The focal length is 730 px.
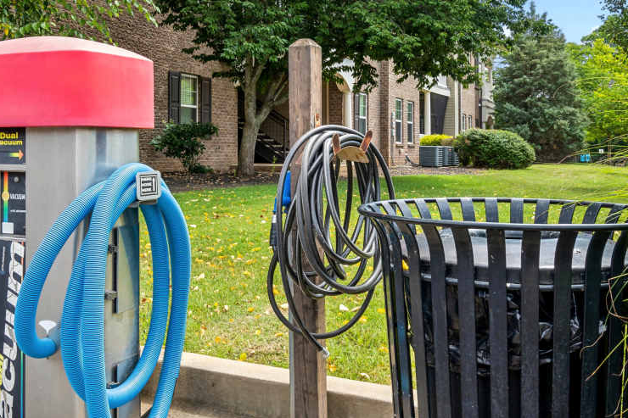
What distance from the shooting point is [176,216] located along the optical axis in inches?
114

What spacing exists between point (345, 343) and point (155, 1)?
45.3ft

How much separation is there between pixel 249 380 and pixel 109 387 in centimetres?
68

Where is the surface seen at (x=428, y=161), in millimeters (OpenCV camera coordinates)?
(4461, -1834, 28828)

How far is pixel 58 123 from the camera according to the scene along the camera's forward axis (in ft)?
8.36

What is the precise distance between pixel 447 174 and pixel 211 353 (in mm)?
18553

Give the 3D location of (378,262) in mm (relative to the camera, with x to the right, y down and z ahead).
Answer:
(264, 220, 2994)

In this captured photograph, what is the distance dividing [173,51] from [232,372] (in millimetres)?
15865

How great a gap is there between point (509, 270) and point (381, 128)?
24782mm

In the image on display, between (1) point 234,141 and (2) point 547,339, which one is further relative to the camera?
(1) point 234,141

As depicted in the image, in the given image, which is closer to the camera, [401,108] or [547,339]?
[547,339]

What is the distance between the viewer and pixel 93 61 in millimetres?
2570

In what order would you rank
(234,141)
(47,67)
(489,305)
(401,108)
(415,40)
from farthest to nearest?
(401,108) → (234,141) → (415,40) → (47,67) → (489,305)

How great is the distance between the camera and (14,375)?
2.66m

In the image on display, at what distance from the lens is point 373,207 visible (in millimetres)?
2380

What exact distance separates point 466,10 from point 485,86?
1345 inches

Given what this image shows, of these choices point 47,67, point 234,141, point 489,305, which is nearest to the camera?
point 489,305

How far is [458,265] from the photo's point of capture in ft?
6.17

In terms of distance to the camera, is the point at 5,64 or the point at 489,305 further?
the point at 5,64

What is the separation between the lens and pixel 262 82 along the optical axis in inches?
707

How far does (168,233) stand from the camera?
9.76 ft

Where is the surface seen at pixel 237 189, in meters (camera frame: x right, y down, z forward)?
(-1.37, -0.34, 12.91)

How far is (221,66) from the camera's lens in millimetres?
19445
